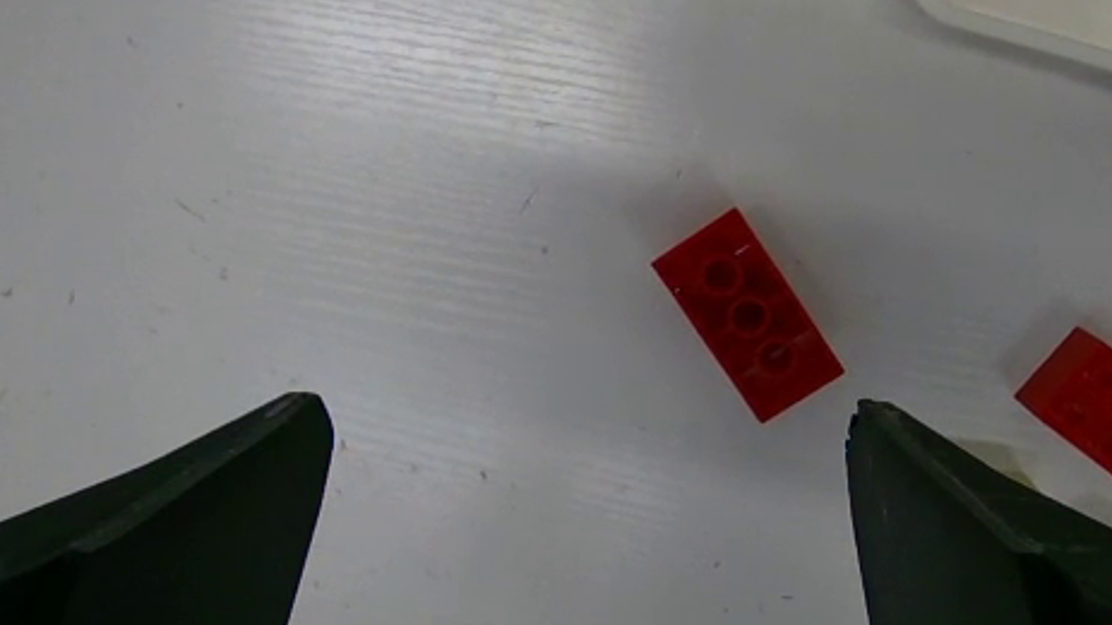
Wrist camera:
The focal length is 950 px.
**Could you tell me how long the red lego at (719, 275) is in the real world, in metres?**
I'd say 0.062 m.

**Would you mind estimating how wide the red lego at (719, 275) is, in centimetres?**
About 3.1 cm.

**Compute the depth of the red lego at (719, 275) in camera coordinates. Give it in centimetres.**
Maybe 29.4 cm.

